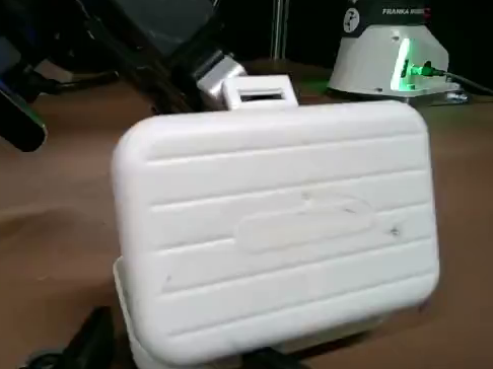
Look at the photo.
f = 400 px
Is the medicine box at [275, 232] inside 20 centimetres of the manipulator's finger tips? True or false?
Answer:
true
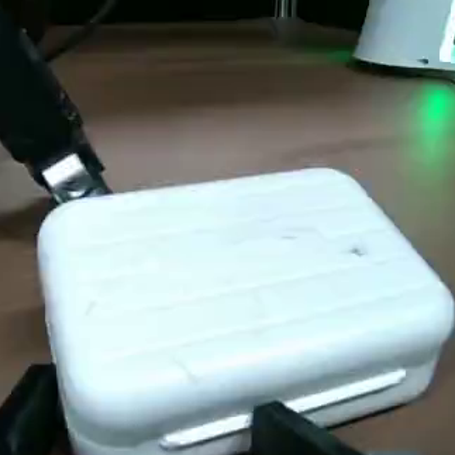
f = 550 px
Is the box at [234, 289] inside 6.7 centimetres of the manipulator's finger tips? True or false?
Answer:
true
